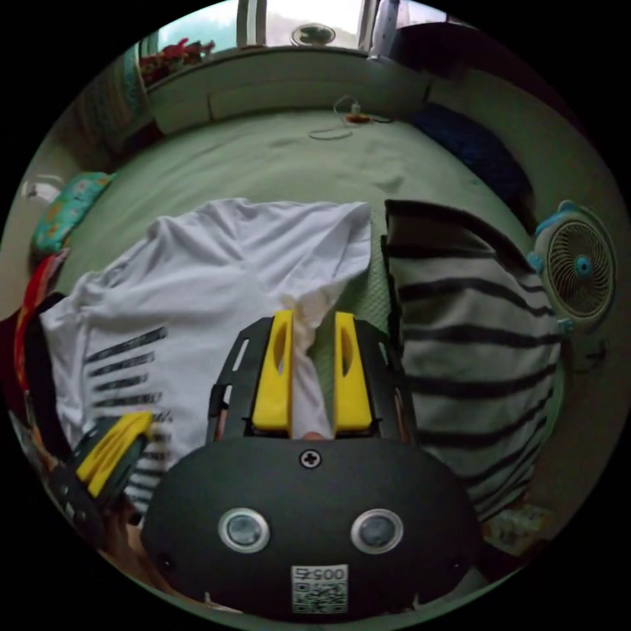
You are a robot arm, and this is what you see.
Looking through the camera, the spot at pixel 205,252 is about 9.7 in away.
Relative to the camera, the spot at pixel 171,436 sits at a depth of 6.7 in.
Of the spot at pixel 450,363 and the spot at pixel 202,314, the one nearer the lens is the spot at pixel 450,363.
